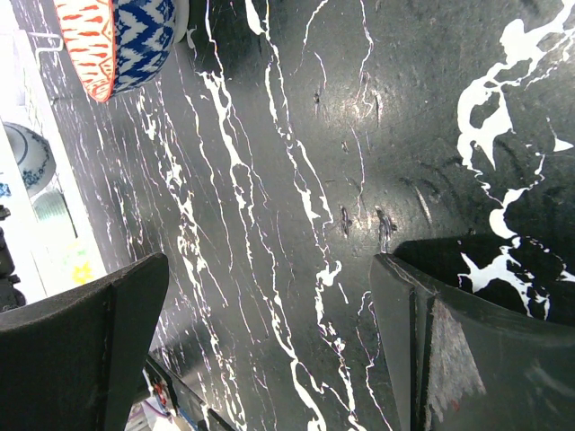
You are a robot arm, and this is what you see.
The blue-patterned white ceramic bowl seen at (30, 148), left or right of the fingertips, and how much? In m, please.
left by 0.315m

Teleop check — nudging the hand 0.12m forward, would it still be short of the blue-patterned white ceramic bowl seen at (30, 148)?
yes

